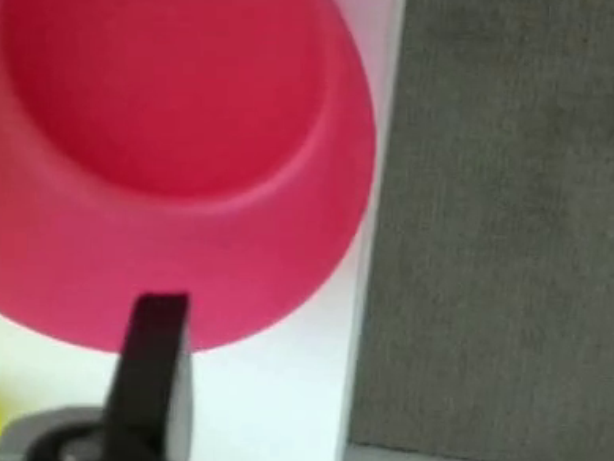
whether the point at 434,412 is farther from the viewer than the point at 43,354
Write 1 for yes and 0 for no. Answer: 1
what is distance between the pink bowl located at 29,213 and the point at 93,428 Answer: 188 mm
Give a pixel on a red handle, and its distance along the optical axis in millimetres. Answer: can't see any red handle
